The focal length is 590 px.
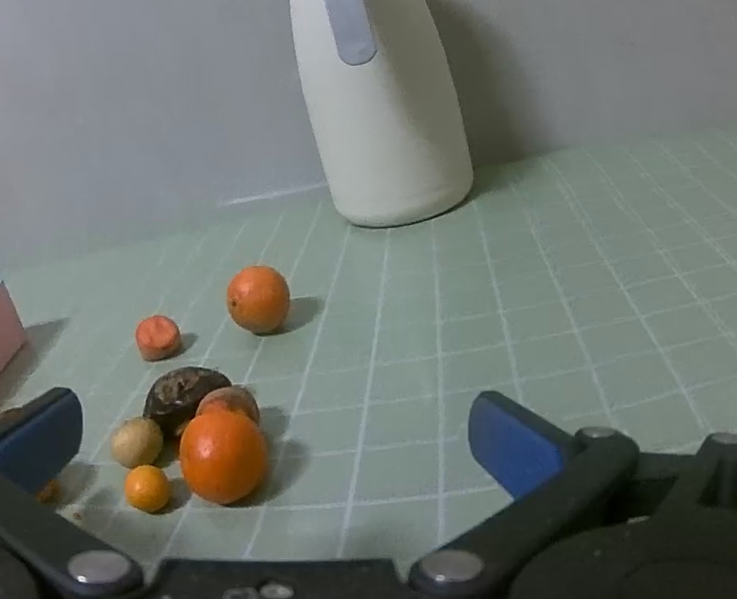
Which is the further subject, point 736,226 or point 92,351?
point 92,351

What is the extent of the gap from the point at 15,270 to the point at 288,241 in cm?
40.9

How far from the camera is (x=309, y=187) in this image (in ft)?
2.07

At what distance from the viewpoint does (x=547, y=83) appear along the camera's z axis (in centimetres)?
55.4

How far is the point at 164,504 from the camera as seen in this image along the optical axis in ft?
0.81

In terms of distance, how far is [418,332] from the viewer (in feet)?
1.12

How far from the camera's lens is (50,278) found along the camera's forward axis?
0.61 meters

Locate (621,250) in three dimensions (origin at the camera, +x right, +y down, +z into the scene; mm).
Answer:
(168, -29, 369)

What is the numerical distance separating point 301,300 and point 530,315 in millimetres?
165

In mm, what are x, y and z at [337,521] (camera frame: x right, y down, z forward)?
(-10, 88, 226)

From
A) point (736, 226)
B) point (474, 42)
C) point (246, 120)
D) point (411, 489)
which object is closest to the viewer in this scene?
point (411, 489)

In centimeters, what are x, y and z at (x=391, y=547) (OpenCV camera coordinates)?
(1.1, 9.1, 20.8)

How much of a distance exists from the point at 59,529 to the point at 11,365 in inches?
17.17

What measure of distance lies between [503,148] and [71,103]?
1.621 ft

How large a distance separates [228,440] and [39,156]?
1.935 feet

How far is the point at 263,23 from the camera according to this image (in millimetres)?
555

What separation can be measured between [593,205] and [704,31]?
0.894 ft

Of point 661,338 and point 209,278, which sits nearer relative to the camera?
point 661,338

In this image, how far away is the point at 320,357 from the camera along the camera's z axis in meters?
0.34

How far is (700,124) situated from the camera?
0.55m

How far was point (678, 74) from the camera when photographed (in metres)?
0.53

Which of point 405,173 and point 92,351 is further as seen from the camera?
point 405,173

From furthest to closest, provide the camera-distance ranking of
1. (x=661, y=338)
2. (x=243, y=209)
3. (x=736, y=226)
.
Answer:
(x=243, y=209)
(x=736, y=226)
(x=661, y=338)
